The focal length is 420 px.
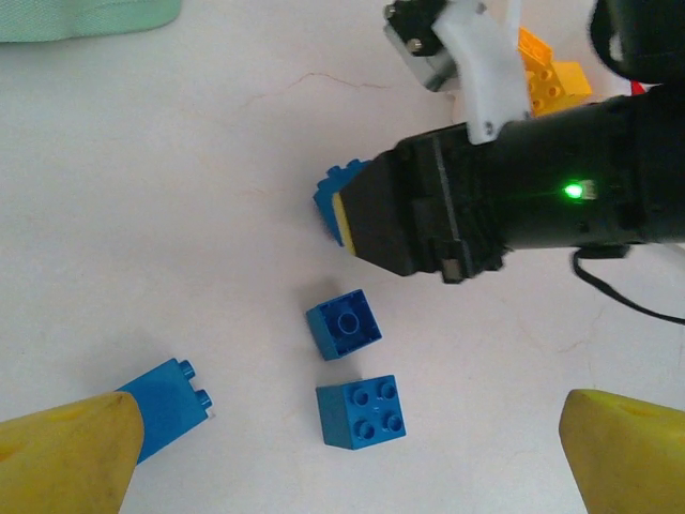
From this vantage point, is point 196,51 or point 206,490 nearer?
point 206,490

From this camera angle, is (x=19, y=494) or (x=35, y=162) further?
(x=35, y=162)

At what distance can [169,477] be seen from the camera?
0.659 feet

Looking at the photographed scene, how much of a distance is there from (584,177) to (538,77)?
0.253m

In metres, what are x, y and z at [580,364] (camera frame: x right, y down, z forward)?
(0.192, 0.088, 0.338)

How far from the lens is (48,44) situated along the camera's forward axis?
0.242 m

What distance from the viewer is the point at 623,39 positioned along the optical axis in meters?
0.119

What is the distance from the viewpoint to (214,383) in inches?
8.75

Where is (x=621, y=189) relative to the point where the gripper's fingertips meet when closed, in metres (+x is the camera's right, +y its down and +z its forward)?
(0.091, -0.057, 0.045)

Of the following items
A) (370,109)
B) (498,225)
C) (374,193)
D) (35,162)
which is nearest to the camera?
(498,225)

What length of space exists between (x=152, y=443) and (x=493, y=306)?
0.806ft

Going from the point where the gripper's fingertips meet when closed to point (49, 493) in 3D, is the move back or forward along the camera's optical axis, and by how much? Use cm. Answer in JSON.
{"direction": "back", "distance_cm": 2.6}

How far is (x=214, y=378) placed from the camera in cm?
22.3

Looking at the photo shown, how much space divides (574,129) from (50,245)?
0.794 feet

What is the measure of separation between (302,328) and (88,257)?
121 mm

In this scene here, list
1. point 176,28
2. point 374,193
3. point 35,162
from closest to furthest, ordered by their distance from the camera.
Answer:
point 374,193
point 35,162
point 176,28

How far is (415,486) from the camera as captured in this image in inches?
9.84

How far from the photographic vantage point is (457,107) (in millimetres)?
360

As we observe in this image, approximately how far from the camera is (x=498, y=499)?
0.270m

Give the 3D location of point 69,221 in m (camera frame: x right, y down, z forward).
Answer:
(-0.143, -0.018, 0.218)

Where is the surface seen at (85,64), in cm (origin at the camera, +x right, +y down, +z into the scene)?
(-15.3, -11.4, 24.7)

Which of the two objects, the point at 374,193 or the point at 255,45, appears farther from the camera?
the point at 255,45

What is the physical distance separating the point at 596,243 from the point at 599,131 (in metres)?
0.041

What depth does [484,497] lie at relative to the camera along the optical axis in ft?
0.874

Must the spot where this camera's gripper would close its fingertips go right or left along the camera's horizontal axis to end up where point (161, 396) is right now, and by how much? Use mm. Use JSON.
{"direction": "left", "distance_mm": 81}

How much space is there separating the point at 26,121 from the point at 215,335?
0.504ft

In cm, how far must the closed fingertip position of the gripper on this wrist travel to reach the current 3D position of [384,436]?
13.1
